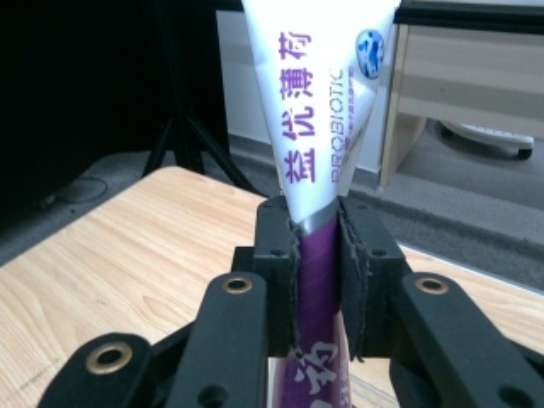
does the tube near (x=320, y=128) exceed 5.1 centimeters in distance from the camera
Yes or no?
Yes.
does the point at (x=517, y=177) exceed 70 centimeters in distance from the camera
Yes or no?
Yes.
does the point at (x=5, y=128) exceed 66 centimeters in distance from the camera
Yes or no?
Yes.
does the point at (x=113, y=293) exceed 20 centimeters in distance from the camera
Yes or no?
Yes.
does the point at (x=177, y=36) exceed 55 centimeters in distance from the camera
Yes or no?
Yes.
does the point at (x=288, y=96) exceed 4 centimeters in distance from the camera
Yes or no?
Yes.
